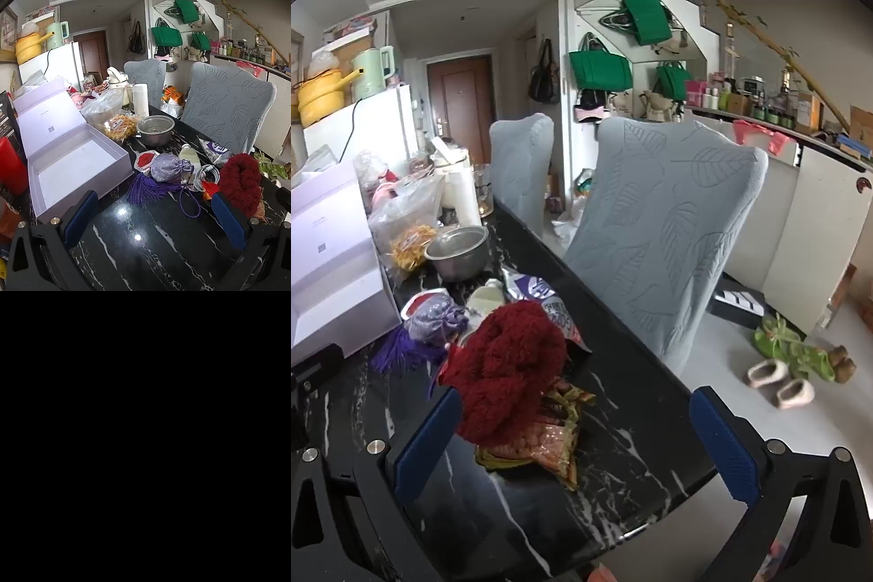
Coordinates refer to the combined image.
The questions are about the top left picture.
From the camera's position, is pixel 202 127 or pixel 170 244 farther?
pixel 202 127

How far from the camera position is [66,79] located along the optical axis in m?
0.667

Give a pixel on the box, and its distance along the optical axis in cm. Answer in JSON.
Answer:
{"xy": [80, 161], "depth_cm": 34.1}

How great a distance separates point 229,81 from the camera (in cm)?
48.7

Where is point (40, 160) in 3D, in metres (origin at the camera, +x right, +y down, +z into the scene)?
(-0.308, 0.038, 0.316)

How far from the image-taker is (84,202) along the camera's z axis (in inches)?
3.38

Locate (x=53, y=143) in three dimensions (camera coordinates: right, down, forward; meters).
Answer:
(-0.268, -0.009, 0.334)

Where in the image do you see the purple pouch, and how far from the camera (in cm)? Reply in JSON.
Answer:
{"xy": [170, 168], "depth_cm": 24.7}

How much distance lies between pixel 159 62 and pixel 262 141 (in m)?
1.404

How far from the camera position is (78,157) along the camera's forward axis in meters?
0.353

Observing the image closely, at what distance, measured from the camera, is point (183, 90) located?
7.191 feet

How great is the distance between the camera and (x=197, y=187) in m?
0.232

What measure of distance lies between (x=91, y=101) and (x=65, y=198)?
330 mm

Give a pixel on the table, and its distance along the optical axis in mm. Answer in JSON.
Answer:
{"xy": [154, 235], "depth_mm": 185}

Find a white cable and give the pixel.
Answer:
[208,177]

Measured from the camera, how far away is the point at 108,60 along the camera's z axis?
318.0 cm

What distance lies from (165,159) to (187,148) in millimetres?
74

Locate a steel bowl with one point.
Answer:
(156, 132)

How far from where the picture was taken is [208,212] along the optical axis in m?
0.202

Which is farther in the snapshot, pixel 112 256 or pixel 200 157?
pixel 200 157

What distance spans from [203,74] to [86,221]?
0.714 m

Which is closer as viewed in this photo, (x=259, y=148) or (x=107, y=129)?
(x=107, y=129)
